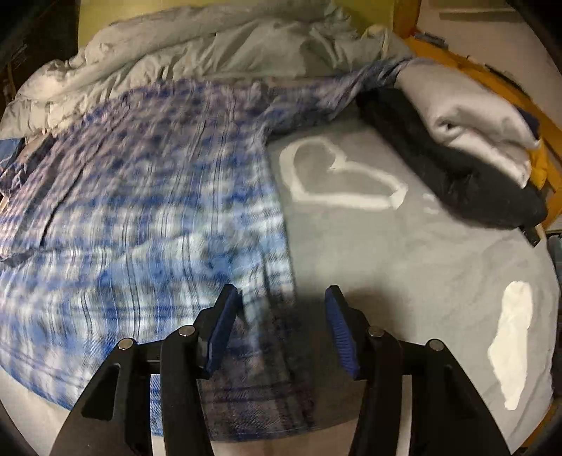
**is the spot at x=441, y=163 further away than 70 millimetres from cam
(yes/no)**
yes

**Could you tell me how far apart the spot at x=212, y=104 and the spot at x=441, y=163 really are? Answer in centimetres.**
Approximately 34.7 centimetres.

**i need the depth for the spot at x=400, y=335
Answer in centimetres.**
Close to 10.5 centimetres.

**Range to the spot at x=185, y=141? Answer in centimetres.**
I'd estimate 22.7 centimetres.

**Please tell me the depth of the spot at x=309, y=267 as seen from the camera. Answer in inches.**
Around 5.1 inches.

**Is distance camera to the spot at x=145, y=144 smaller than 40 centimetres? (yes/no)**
yes

